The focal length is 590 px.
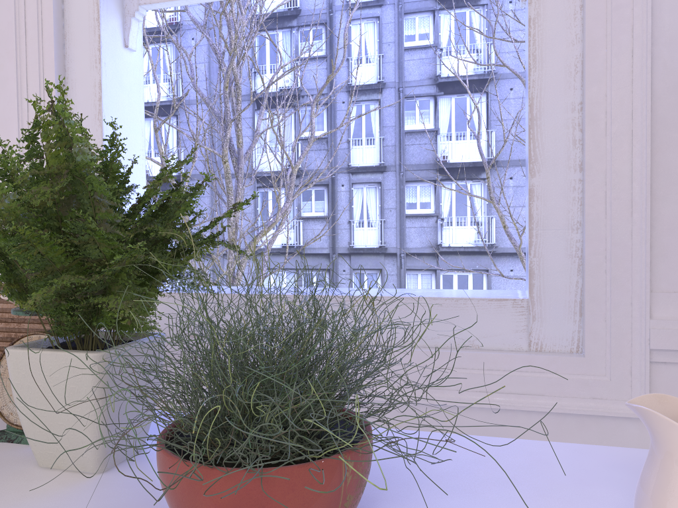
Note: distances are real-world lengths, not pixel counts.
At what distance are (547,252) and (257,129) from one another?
2.64m

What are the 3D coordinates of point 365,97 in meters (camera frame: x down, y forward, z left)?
(-1.24, 4.66, -0.21)

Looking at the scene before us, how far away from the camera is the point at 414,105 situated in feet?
14.9

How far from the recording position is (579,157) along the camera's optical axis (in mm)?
1175

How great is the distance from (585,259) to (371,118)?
367 centimetres

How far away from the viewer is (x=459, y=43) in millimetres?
4444

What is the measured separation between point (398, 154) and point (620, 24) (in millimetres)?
3509

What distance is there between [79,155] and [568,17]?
96 centimetres

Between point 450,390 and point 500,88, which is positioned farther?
point 500,88

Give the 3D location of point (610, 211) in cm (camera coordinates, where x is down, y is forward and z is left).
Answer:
(-8, 113, -52)

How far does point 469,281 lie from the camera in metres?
4.48

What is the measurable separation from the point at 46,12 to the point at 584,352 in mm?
1489

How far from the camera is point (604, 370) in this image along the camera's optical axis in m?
1.14

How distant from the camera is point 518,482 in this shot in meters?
0.76

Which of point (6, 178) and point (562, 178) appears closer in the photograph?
point (6, 178)

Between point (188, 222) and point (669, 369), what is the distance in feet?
3.02

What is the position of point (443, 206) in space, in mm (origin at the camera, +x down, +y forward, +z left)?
(-369, 4519, -803)

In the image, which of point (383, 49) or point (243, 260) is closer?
point (243, 260)

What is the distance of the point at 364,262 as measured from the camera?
4.71 m

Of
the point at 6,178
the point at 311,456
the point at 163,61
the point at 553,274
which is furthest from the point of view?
the point at 163,61

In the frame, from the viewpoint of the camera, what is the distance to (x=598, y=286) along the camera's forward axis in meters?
1.14

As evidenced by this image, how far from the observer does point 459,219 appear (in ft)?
14.7

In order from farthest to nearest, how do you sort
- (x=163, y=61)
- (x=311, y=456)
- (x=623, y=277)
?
(x=163, y=61) > (x=623, y=277) > (x=311, y=456)
